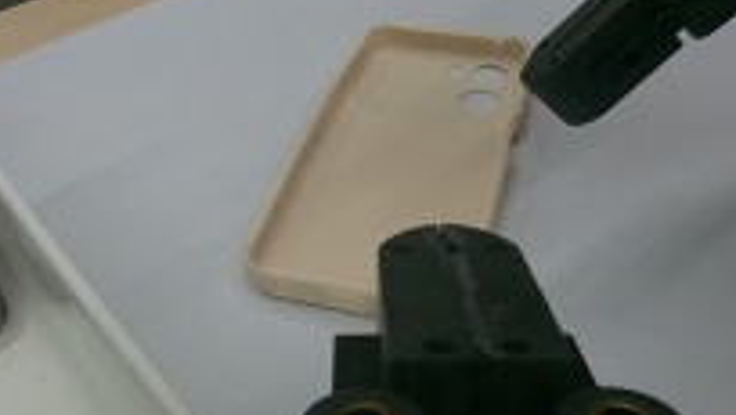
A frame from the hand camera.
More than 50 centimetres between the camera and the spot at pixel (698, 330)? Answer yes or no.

no

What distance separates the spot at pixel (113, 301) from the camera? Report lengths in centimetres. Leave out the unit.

27.1

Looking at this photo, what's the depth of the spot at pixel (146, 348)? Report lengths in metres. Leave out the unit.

0.255

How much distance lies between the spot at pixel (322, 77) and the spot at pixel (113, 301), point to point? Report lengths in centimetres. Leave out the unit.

15.2

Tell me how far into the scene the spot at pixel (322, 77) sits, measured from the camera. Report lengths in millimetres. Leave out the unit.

370

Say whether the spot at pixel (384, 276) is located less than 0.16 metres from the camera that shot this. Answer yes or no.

yes

